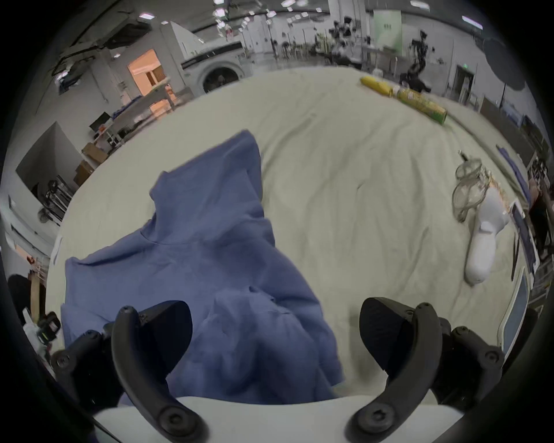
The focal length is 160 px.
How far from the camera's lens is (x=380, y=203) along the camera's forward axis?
14.7cm

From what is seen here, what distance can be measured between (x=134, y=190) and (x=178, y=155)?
4.74 inches

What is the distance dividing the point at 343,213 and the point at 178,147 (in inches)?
13.13

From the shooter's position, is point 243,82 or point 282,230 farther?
point 243,82

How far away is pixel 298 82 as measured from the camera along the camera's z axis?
0.37 m

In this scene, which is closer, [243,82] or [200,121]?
[200,121]

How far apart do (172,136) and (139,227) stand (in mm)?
273

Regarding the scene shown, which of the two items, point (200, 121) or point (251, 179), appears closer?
point (251, 179)

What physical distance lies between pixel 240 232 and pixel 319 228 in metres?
0.07

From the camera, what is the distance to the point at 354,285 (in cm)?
11.7

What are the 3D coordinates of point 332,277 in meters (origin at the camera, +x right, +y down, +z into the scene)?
(0.045, 0.045, 0.124)

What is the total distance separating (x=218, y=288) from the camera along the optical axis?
0.17 metres

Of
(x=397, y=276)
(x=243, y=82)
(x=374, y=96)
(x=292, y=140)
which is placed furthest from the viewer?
(x=243, y=82)

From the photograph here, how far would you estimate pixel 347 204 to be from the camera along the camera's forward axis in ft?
0.50

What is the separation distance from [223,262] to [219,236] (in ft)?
0.08

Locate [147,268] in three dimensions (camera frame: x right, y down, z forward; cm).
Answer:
(-19.4, 6.9, 19.0)

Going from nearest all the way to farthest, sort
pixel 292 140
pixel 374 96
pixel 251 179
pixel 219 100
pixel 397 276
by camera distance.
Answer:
pixel 397 276, pixel 251 179, pixel 292 140, pixel 374 96, pixel 219 100

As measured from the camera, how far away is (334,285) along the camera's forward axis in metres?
0.12

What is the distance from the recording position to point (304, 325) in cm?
13.4

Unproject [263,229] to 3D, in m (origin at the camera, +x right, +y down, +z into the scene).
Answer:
(-0.012, 0.007, 0.148)

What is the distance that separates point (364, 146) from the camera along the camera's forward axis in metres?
0.19

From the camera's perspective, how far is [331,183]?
0.551 feet

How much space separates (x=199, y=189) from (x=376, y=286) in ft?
0.68
